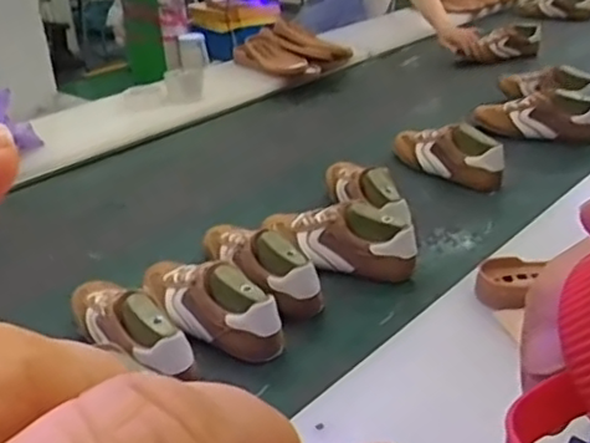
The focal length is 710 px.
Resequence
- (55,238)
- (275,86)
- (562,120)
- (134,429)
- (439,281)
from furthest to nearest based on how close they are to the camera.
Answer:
1. (275,86)
2. (562,120)
3. (55,238)
4. (439,281)
5. (134,429)

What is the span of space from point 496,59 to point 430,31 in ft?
0.951

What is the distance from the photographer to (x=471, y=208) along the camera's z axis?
4.347ft

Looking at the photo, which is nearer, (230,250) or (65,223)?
(230,250)

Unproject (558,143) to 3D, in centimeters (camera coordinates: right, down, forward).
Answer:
(55.9, -16.5, 148.9)

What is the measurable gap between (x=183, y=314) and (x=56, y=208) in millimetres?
380

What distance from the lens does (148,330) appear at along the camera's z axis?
2.757 feet

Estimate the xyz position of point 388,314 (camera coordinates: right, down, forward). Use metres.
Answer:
(0.127, 0.126, 0.960)

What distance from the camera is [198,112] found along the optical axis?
1.767 meters

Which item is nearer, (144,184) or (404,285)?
(404,285)

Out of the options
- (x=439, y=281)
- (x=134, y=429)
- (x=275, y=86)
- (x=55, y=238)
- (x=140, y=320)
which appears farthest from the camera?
(x=275, y=86)

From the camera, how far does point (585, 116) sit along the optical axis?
57.20 inches

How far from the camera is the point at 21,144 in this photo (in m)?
1.493

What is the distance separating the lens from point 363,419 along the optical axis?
0.692 metres

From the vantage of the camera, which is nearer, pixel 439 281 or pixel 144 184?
pixel 439 281

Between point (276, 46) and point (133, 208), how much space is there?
0.926 m

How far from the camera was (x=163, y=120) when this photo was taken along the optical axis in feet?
5.810

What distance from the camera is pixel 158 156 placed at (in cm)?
157.5

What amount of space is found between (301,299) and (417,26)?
1682 millimetres

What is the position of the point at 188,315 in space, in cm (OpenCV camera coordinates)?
(-14.1, 12.4, 94.0)

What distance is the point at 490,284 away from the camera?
86.4cm

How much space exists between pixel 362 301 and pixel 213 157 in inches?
30.81

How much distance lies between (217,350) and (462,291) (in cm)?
31.6
